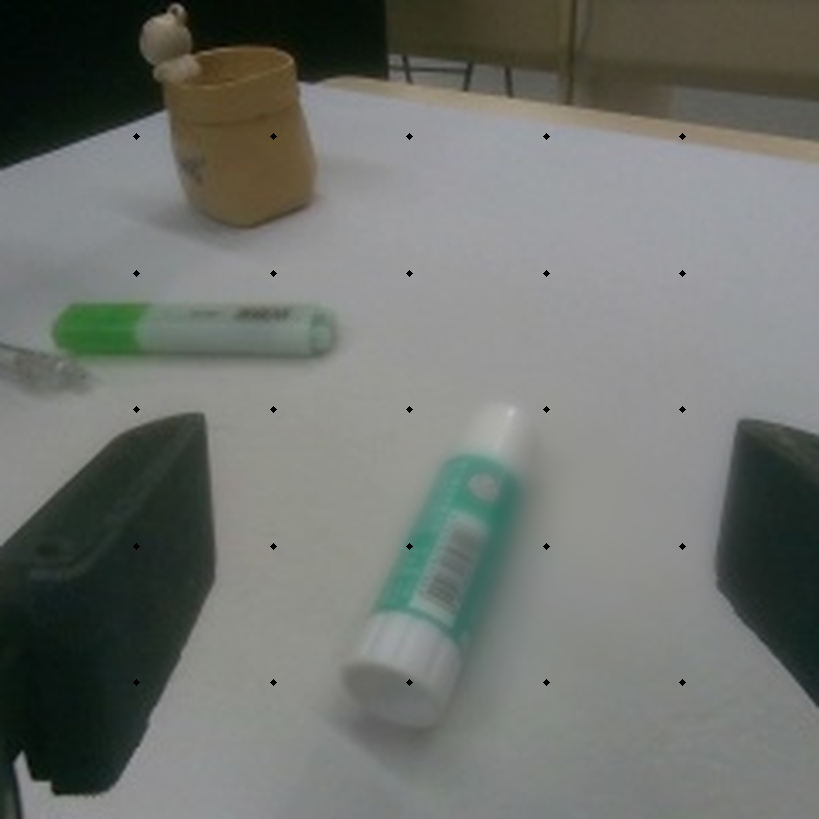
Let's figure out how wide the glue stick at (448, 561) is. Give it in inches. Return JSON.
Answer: {"answer_in": 0.9}
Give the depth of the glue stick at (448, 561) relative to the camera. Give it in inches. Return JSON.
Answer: {"answer_in": 7.2}
